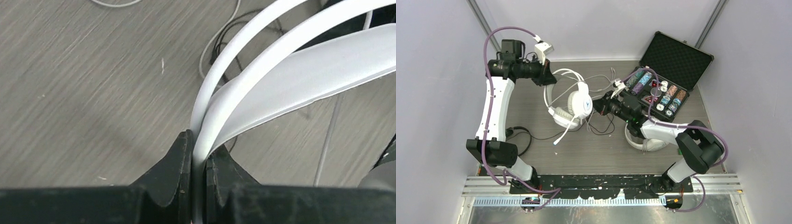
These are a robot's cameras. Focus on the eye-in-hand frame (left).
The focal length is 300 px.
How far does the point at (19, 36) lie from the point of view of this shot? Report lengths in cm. 42.5 centimeters
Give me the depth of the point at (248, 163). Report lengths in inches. 18.2 inches
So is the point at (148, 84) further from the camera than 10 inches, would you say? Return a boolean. true
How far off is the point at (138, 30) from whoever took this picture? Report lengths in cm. 44.9 centimeters
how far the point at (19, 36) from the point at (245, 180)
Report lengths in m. 0.453 meters
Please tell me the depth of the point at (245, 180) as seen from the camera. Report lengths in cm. 8.6 centimeters
